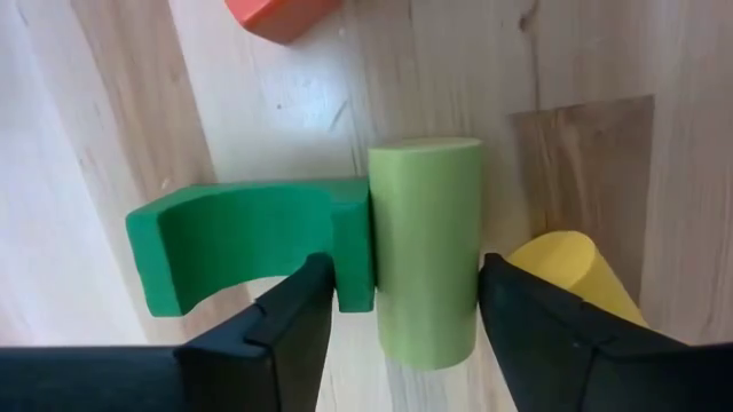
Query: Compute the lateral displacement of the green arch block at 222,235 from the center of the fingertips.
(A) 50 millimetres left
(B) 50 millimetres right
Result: A
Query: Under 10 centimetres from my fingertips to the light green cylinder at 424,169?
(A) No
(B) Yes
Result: B
